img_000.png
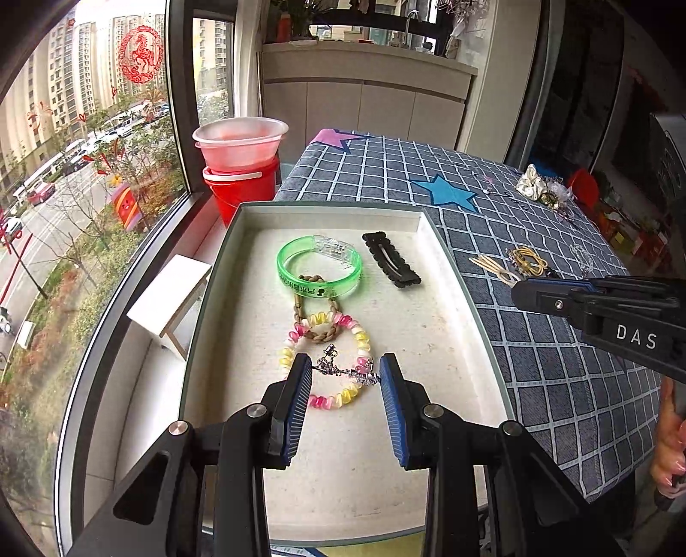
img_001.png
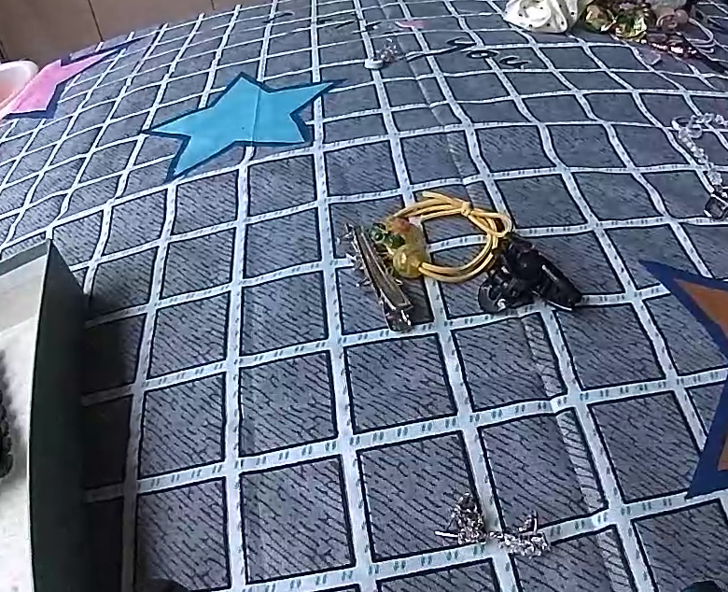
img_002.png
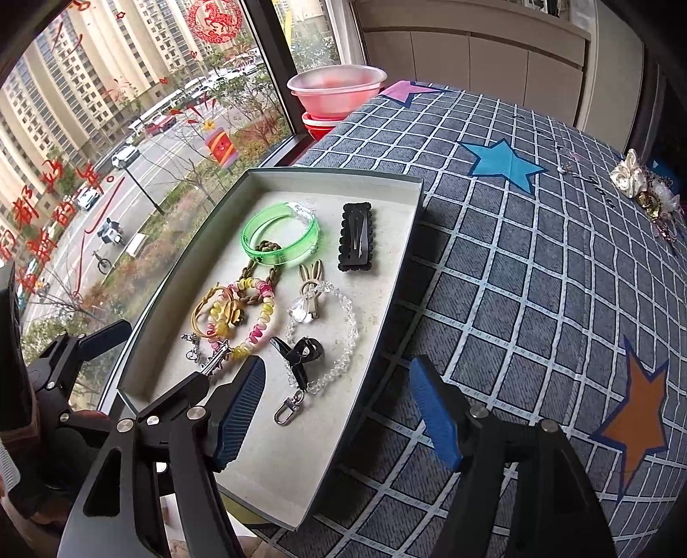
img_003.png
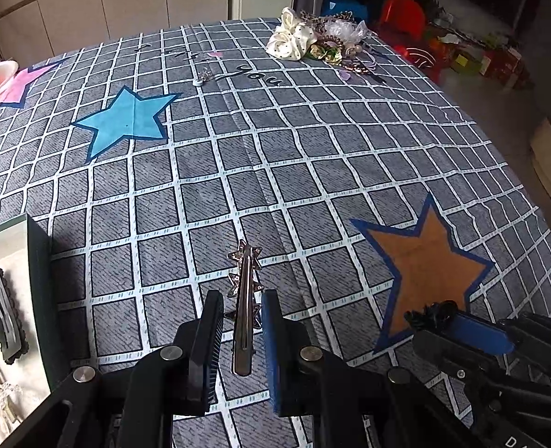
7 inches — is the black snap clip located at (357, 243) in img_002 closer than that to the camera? no
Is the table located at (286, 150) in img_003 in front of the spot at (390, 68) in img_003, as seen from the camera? yes
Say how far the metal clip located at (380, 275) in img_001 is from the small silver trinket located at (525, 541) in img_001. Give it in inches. 4.4
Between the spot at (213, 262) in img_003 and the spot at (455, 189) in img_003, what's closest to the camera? spot at (213, 262) in img_003
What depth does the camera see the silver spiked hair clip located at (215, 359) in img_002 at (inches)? 7.5
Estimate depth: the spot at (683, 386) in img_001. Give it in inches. 7.1
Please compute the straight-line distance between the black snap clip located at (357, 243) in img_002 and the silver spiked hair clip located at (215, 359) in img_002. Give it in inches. 6.0
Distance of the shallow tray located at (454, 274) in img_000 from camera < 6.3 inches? no
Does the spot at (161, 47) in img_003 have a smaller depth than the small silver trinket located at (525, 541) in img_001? no
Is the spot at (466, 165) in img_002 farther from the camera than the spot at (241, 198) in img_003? yes
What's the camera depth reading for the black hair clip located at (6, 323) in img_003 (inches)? 5.0
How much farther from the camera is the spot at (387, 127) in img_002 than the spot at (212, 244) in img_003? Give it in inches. 5.5
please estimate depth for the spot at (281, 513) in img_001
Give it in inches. 6.6
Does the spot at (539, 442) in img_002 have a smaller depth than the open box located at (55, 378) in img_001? yes
